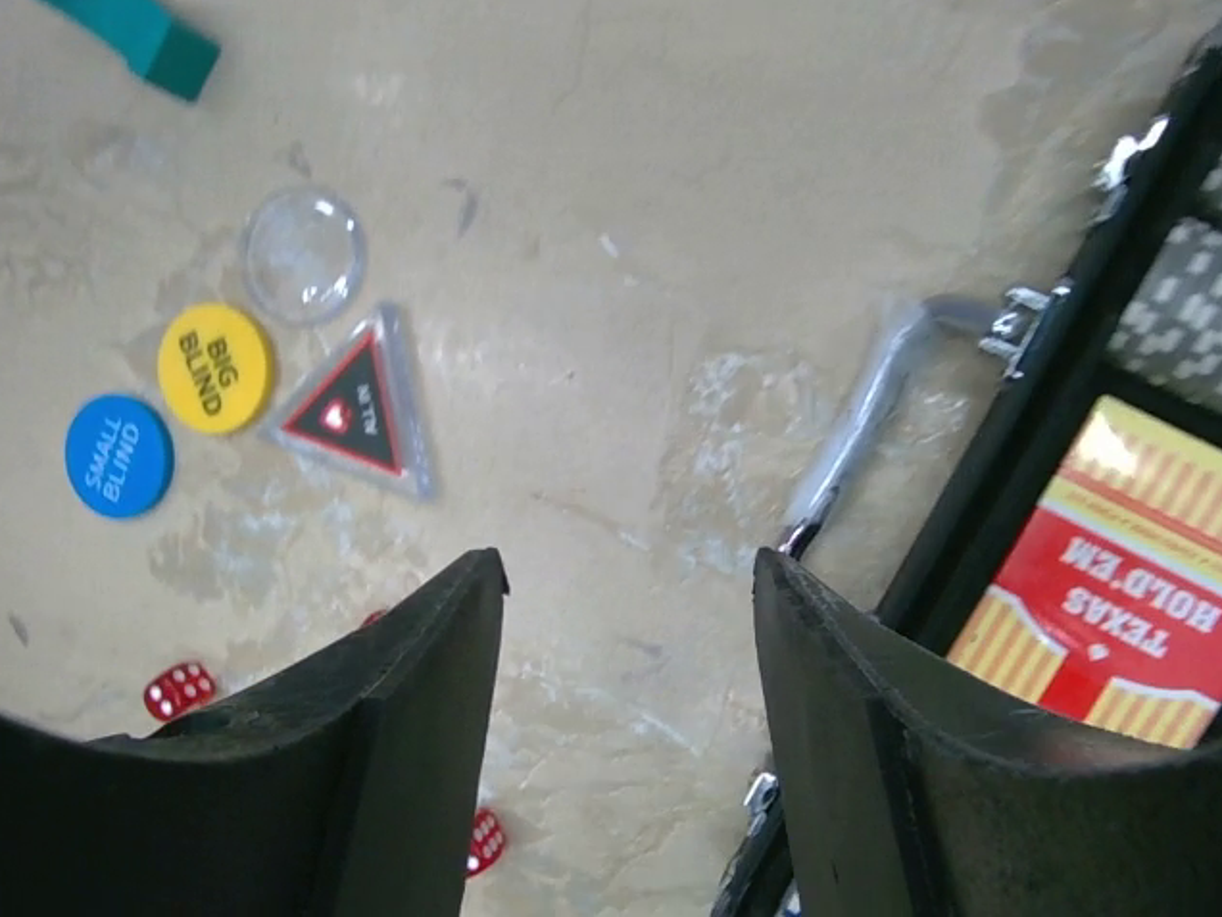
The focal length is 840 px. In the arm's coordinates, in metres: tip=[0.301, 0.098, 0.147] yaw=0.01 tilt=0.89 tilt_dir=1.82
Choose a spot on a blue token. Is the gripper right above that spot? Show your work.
Blue token: pixel (116, 450)
Spot straight below the gripper: (735, 564)
Gap right in the picture ≈ -0.247 m
Gap up in the picture ≈ 0.040 m
Picture right, in the arm's axes = (cos(yaw), sin(yaw)) = (cos(0.01), sin(0.01)) = (1.000, 0.010)
Picture up, in the arm's axes = (-sin(yaw), cos(yaw)) = (-0.010, 1.000)
Move = gap right × picture right + gap up × picture up = -0.247 × (1.000, 0.010) + 0.040 × (-0.010, 1.000) = (-0.247, 0.038) m
Goal = tip + move = (0.301, 0.098) + (-0.247, 0.038) = (0.054, 0.136) m
Length of the move = √((-0.247)² + 0.038²) = 0.250 m
Lined up (within 0.02 m)? 0.250 ≥ 0.02, so no
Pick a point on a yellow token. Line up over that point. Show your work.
Yellow token: pixel (218, 370)
Spot straight below the gripper: (735, 564)
Gap right in the picture ≈ -0.195 m
Gap up in the picture ≈ 0.071 m
Picture right, in the arm's axes = (cos(yaw), sin(yaw)) = (cos(0.01), sin(0.01)) = (1.000, 0.010)
Picture up, in the arm's axes = (-sin(yaw), cos(yaw)) = (-0.010, 1.000)
Move = gap right × picture right + gap up × picture up = -0.195 × (1.000, 0.010) + 0.071 × (-0.010, 1.000) = (-0.196, 0.069) m
Goal = tip + move = (0.301, 0.098) + (-0.196, 0.069) = (0.105, 0.167) m
Length of the move = √((-0.196)² + 0.069²) = 0.208 m
Lined up already (within 0.02 m)? 0.208 ≥ 0.02, so no
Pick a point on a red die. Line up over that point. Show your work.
Red die: pixel (166, 696)
Spot straight below the gripper: (735, 564)
Gap right in the picture ≈ -0.219 m
Gap up in the picture ≈ -0.055 m
Picture right, in the arm's axes = (cos(yaw), sin(yaw)) = (cos(0.01), sin(0.01)) = (1.000, 0.010)
Picture up, in the arm's axes = (-sin(yaw), cos(yaw)) = (-0.010, 1.000)
Move = gap right × picture right + gap up × picture up = -0.219 × (1.000, 0.010) + (-0.055) × (-0.010, 1.000) = (-0.218, -0.057) m
Goal = tip + move = (0.301, 0.098) + (-0.218, -0.057) = (0.083, 0.041) m
Length of the move = √((-0.218)² + (-0.057)²) = 0.225 m
Lined up already (within 0.02 m)? 0.225 ≥ 0.02, so no
